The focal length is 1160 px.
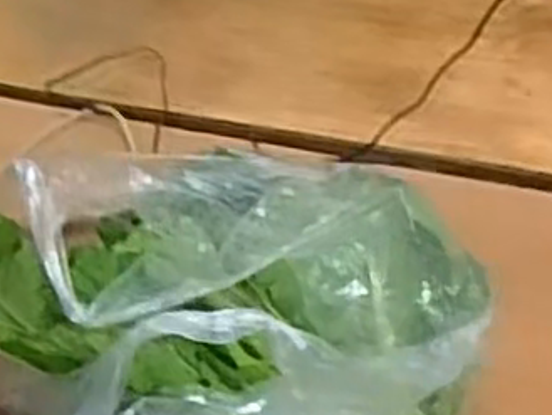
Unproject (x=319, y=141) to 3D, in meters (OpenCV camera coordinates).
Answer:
(0.038, -0.056, 1.011)

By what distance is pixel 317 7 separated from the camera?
116.3 cm

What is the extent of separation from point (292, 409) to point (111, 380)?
0.310 ft

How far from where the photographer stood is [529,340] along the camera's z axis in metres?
0.93

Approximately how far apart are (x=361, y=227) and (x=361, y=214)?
0.01 metres

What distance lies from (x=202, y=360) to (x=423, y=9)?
1.867 feet

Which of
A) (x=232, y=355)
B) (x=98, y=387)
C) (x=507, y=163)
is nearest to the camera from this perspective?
(x=98, y=387)

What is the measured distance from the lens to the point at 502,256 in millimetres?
938

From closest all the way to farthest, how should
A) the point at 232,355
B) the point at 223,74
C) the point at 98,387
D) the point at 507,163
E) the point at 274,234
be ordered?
1. the point at 98,387
2. the point at 232,355
3. the point at 274,234
4. the point at 507,163
5. the point at 223,74

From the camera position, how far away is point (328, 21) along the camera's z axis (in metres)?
1.15

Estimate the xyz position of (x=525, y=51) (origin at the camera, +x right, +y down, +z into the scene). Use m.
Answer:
(0.231, -0.145, 1.070)

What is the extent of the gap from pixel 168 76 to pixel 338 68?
155 mm

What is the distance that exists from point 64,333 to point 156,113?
0.38 meters

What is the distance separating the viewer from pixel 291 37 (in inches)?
44.44

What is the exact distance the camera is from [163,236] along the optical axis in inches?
30.36

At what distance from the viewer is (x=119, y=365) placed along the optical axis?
59.8 centimetres

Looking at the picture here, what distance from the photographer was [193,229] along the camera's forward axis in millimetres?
776

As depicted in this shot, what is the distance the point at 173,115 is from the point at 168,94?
27 mm

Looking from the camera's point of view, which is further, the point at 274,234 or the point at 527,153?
the point at 527,153

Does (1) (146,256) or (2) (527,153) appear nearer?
(1) (146,256)

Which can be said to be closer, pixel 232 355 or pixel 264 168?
pixel 232 355

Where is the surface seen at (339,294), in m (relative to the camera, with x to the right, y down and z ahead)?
(0.040, 0.054, 0.728)

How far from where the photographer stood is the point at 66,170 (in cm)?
73.7
